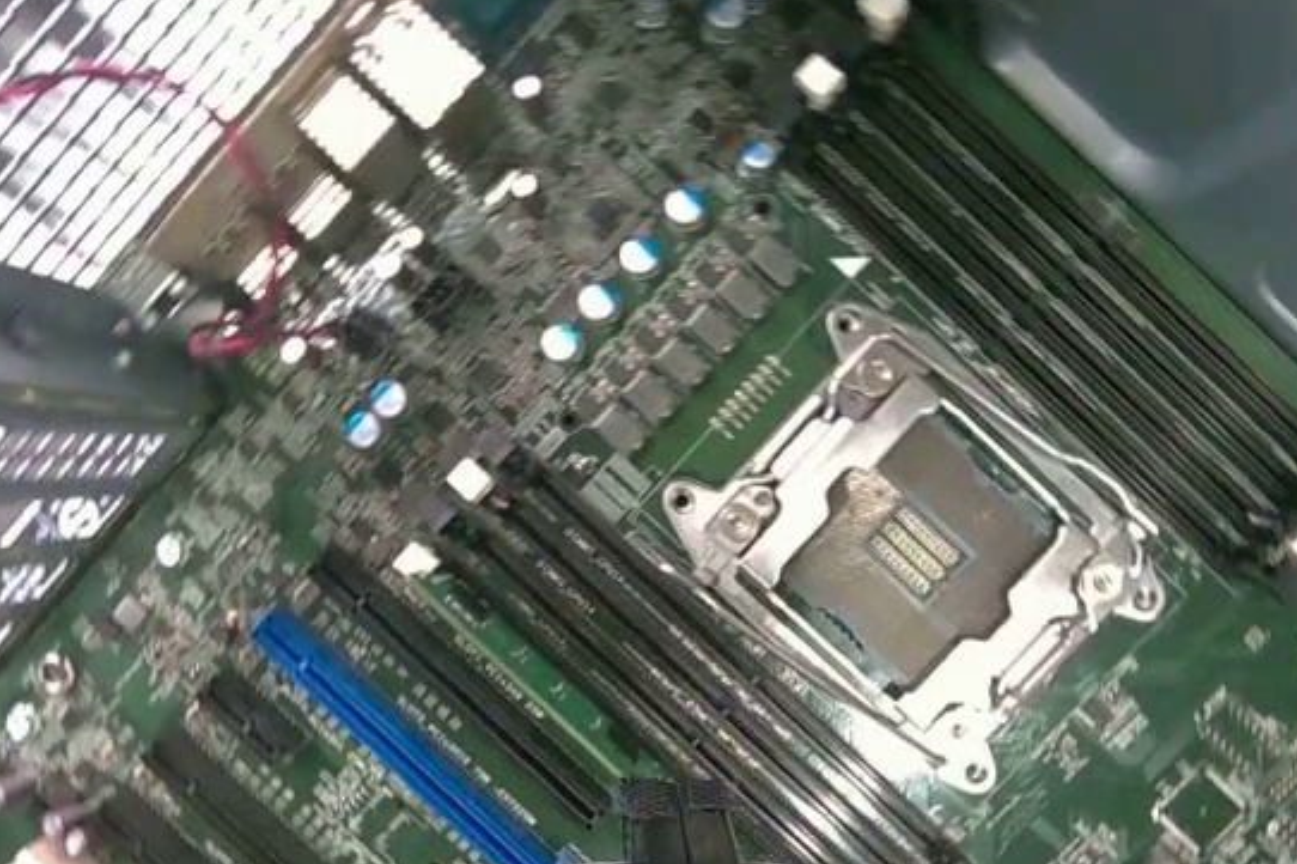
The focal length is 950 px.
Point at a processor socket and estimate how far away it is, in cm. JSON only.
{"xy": [912, 546], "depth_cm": 21.8}
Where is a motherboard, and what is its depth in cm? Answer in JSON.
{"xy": [738, 415], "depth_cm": 22.0}
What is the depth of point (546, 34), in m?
0.219
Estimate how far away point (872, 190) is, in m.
0.216
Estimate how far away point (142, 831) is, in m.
0.224
